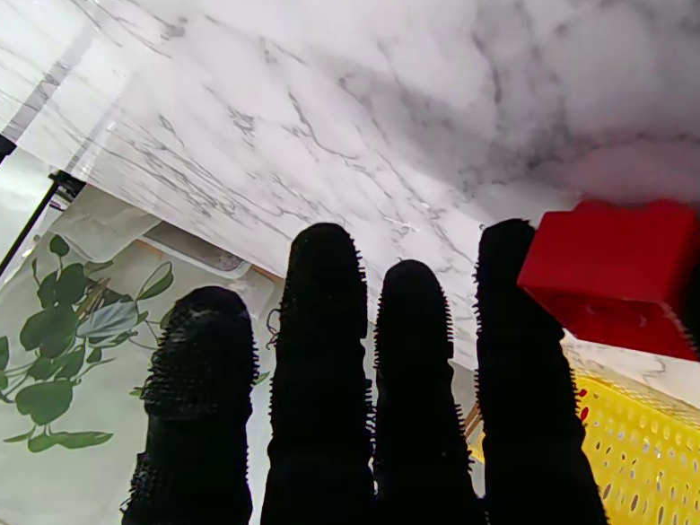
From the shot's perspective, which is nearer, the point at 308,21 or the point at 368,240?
the point at 308,21

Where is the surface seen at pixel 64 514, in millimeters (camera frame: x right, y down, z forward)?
(-371, 333, 692)

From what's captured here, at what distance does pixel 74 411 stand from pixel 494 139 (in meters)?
0.79

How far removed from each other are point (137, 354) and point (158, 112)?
0.63m

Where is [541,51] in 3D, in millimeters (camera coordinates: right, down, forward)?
(30, -33, 75)

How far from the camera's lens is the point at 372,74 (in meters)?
0.11

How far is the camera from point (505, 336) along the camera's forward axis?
0.10 meters

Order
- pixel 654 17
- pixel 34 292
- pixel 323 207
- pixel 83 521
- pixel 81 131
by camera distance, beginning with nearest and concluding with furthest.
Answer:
pixel 654 17, pixel 323 207, pixel 81 131, pixel 83 521, pixel 34 292

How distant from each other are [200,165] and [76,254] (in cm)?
65.5

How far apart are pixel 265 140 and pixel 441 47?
0.340 ft

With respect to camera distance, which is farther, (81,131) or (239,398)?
(81,131)

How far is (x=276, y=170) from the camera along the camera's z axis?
20.4 centimetres

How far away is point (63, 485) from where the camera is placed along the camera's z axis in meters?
0.70

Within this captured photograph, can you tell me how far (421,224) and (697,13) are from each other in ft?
0.41

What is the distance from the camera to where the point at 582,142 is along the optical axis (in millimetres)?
88

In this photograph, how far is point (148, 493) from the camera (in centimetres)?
9.1

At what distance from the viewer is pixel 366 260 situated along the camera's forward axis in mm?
275

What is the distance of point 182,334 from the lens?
0.321ft

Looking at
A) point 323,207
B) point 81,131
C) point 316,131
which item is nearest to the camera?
point 316,131

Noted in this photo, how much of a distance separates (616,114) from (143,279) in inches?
32.11

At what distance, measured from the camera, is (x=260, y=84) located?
0.14 metres

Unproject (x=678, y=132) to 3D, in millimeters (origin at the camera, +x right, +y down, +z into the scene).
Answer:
(54, -21, 74)

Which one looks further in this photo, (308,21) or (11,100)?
(11,100)
